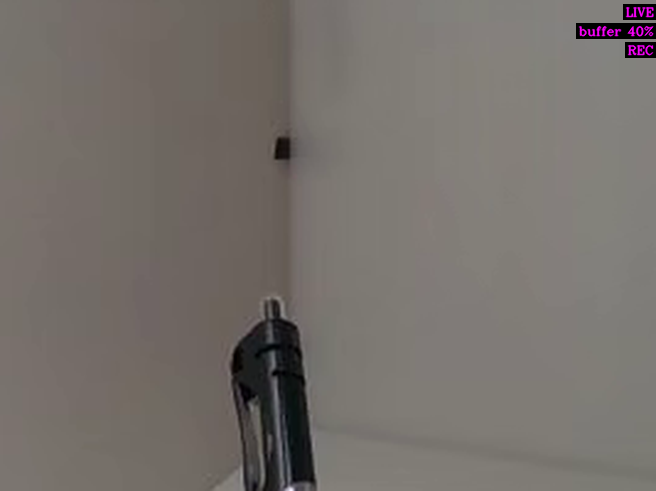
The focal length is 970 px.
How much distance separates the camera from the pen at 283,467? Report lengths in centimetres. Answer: 17.4 centimeters
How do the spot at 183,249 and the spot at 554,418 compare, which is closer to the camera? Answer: the spot at 183,249
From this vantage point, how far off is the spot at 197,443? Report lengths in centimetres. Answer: 71.9 centimeters
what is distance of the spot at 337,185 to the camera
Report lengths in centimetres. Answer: 82.3 centimeters
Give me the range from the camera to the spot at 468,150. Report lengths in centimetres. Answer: 78.2 centimeters
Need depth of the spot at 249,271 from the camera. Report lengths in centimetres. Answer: 78.0 centimeters
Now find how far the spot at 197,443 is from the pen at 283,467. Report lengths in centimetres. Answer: 56.3 centimeters
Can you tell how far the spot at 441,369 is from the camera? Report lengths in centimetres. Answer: 82.5 centimeters
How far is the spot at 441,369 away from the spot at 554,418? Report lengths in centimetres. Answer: 10.0 centimeters
